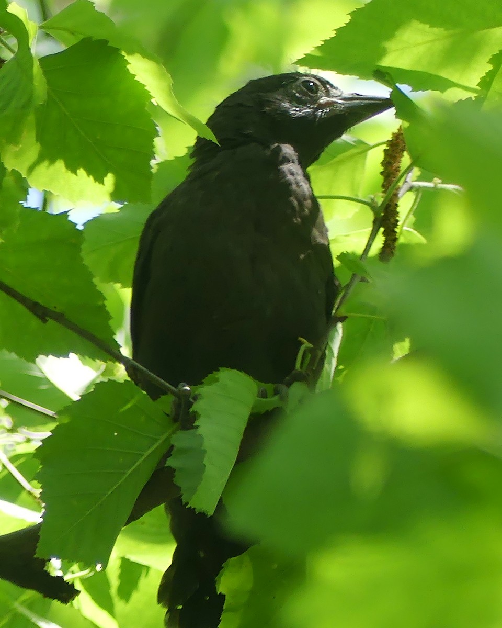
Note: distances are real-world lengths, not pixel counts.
Input: What's the straight distance from the spot at pixel 338,468 over to the spot at pixel 489,214?
Output: The direct distance between the spot at pixel 338,468 and the spot at pixel 489,214 works out to 5.4 cm.
Input: Looking at this photo, would you say the thin twig seen at 368,244 is nearer to the camera than the green leaf seen at 98,469?
Output: nope
Input: Estimate the camera's range to the spot at pixel 329,453.
Output: The spot at pixel 329,453 appears at a camera distance of 22.9 cm.
Input: What's the depth to the spot at pixel 338,468?
Output: The scene depth at the spot at pixel 338,468 is 22.9 cm.
